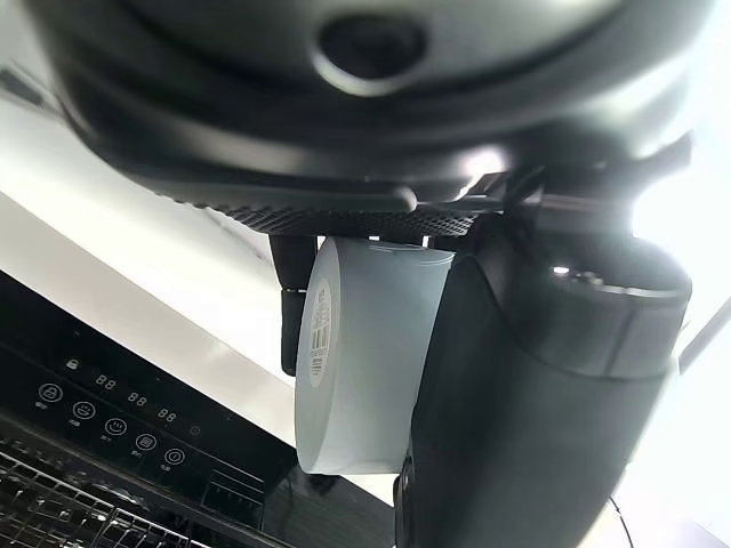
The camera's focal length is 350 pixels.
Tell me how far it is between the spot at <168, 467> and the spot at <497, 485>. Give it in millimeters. Around 334 millimeters
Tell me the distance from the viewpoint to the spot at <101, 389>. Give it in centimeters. Around 27.0 centimeters
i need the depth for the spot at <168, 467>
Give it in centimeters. Around 29.9 centimeters
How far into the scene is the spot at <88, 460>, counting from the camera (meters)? Around 0.280 meters
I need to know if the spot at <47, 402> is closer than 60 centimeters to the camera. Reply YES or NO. YES
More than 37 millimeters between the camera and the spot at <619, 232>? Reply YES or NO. YES
